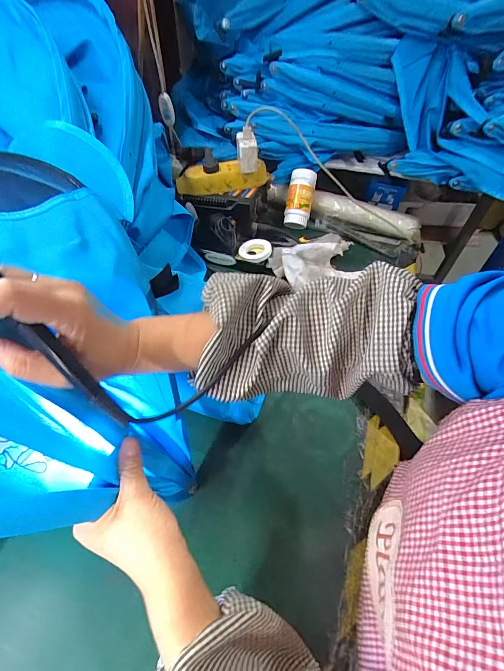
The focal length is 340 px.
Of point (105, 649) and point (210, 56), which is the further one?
point (210, 56)

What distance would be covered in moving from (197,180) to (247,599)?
0.61 meters

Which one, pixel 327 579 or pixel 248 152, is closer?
pixel 327 579

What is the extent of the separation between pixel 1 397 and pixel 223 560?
0.916ft

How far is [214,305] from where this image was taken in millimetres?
275

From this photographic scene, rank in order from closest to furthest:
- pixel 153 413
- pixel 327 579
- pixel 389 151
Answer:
pixel 153 413
pixel 327 579
pixel 389 151

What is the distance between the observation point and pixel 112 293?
0.31 metres

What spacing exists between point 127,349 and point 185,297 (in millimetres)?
249

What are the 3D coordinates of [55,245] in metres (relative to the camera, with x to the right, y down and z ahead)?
(-0.177, -0.081, 0.308)

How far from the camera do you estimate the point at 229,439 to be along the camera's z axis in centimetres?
44.9

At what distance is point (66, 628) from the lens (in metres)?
0.34

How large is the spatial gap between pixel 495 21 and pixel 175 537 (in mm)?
901

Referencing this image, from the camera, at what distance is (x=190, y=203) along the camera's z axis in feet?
2.12

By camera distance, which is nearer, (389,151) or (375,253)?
(375,253)

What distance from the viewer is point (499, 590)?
158 mm

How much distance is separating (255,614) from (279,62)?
2.652 feet

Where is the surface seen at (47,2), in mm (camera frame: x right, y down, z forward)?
(-317, -517, 529)

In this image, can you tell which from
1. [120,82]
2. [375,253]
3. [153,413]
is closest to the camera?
[153,413]

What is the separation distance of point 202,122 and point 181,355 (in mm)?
644

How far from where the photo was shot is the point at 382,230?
2.293 feet

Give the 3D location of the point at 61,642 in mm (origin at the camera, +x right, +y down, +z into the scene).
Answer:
(-183, 295, 328)

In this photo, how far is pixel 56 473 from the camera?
274mm

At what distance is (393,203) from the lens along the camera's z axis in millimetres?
1008
